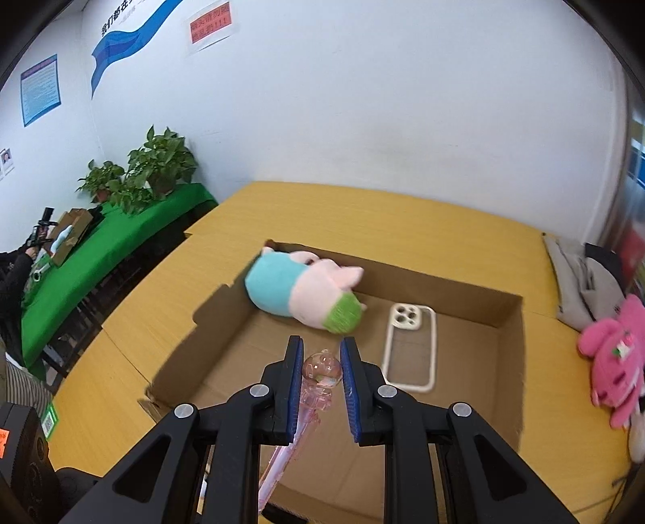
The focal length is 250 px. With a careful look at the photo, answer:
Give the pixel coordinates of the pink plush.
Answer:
(615,363)

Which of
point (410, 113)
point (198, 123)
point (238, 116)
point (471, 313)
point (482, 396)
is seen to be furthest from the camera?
point (198, 123)

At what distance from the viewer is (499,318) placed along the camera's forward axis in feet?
1.08

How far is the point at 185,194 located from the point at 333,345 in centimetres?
105.2

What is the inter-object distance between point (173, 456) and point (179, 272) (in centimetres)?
59.5

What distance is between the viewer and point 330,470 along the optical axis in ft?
0.76

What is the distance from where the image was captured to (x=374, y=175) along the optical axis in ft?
2.40

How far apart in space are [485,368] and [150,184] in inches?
54.28

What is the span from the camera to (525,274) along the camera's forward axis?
42.7 cm

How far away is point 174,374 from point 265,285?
0.19 metres

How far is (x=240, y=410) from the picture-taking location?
65 millimetres

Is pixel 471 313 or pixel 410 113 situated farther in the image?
pixel 410 113

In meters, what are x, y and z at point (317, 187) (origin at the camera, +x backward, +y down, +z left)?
(-0.816, -0.310, 0.007)

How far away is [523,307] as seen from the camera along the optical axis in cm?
26.9

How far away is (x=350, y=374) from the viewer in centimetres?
9.0

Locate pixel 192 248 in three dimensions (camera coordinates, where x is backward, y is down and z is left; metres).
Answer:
(-0.621, -0.079, 0.351)

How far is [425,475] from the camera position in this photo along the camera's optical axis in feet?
0.13

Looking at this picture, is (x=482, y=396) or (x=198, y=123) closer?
(x=482, y=396)
